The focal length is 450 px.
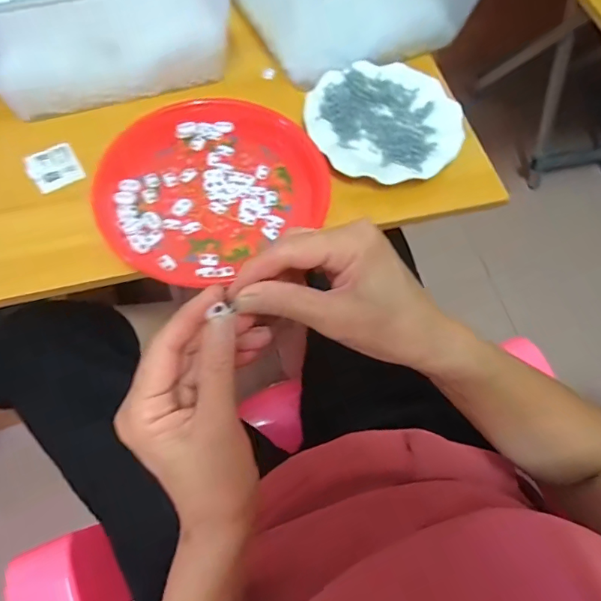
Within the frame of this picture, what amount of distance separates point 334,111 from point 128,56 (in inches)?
11.02

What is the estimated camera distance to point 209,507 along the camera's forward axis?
0.784 ft

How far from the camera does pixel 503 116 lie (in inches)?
47.12

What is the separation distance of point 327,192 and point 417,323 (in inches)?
10.47

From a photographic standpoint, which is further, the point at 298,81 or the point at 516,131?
the point at 516,131

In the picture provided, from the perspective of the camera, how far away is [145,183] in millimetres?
492

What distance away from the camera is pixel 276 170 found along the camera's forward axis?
50.9 cm

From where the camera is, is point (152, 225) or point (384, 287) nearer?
point (384, 287)

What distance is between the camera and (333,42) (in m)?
0.577

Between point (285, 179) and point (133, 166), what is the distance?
6.63 inches

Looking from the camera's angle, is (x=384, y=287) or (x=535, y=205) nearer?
(x=384, y=287)

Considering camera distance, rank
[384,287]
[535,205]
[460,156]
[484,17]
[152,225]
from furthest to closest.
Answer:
[535,205]
[484,17]
[460,156]
[152,225]
[384,287]

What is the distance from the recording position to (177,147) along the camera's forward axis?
20.38 inches

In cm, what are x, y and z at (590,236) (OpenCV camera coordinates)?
(73.9, -16.4, 115.4)

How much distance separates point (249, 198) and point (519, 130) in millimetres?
945

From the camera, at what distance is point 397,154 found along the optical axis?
52.2 cm

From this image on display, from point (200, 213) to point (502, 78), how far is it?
1.021 metres

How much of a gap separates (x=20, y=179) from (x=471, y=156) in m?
0.519

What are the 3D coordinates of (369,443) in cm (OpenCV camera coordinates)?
(6.1, 12.6, 40.3)

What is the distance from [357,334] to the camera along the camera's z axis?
256 mm

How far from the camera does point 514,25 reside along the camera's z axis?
102.9cm

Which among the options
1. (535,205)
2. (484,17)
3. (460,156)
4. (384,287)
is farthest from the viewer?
(535,205)

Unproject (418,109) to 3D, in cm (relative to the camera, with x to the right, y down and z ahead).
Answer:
(14.5, -23.4, 55.2)
